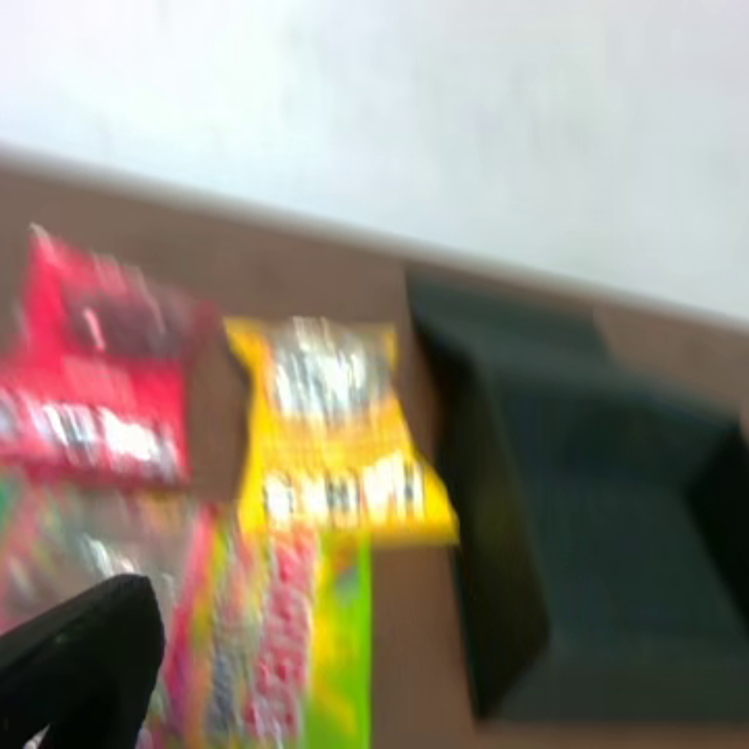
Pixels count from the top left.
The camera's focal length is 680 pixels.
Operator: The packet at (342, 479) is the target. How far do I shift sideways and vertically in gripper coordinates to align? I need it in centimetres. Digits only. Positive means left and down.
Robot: [6, 13]
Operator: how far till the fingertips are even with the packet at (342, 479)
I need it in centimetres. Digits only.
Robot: 23
